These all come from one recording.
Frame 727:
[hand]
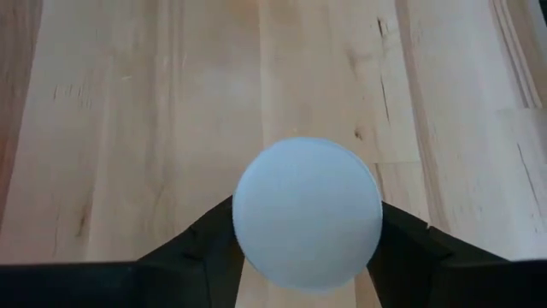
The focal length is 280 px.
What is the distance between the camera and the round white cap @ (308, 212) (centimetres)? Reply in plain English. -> I'd estimate 8.0 centimeters.
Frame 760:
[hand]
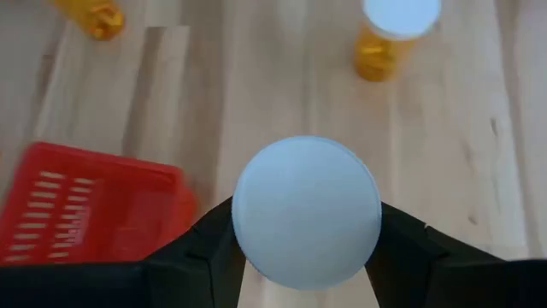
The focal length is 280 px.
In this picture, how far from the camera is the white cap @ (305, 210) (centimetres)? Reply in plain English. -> Somewhere near 8.2 centimeters.
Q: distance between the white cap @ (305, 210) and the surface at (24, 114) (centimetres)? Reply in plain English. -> It's about 30.6 centimeters.
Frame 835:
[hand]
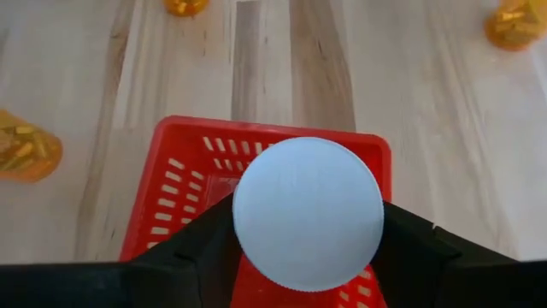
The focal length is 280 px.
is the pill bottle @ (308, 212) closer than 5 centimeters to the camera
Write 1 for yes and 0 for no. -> 0
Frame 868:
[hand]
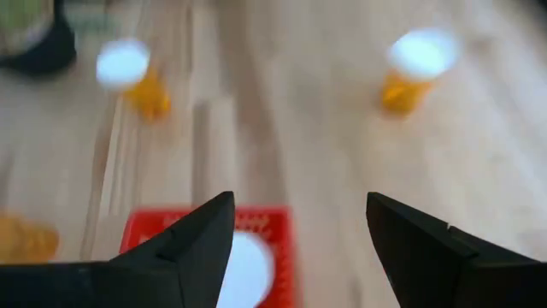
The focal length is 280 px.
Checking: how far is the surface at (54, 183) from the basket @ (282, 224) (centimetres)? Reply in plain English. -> That's roughly 24.2 centimeters.
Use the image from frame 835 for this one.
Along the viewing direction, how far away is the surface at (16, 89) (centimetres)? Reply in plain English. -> That's 21.3 centimeters.
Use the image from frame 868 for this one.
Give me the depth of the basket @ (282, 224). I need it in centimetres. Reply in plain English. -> That's 18.1 centimeters.
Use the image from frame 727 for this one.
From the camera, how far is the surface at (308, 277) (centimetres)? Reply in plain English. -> It's 7.7 centimeters away.
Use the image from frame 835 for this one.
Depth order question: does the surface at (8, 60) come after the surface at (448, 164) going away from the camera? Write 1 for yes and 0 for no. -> 1
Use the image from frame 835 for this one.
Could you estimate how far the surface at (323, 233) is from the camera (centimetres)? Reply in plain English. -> Somewhere near 8.0 centimeters.
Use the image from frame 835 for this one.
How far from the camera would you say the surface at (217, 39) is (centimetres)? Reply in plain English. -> Roughly 22.1 centimeters.
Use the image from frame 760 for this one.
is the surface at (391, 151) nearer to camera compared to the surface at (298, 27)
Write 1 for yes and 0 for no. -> 1
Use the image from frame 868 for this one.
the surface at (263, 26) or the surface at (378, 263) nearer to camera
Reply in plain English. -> The surface at (378, 263) is nearer the lens.
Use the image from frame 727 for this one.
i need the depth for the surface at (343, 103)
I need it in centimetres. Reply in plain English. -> The surface at (343, 103) sits about 16.2 centimeters away.
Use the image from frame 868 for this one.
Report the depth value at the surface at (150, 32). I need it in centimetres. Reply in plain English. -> It's 36.0 centimeters away.
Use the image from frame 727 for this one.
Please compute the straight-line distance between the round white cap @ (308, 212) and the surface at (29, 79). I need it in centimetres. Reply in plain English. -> I get 18.4 centimeters.
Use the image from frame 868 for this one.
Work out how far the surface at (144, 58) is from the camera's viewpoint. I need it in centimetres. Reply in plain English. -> 25.0 centimeters, roughly.
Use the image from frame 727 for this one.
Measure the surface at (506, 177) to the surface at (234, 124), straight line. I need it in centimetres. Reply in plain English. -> It comes to 15.5 centimeters.
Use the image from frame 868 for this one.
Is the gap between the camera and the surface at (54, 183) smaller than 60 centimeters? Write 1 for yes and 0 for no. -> 1
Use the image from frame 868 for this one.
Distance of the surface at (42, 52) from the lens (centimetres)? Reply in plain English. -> Estimated at 29.9 centimeters.
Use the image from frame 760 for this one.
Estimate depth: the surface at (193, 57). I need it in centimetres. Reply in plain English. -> Roughly 25.1 centimeters.
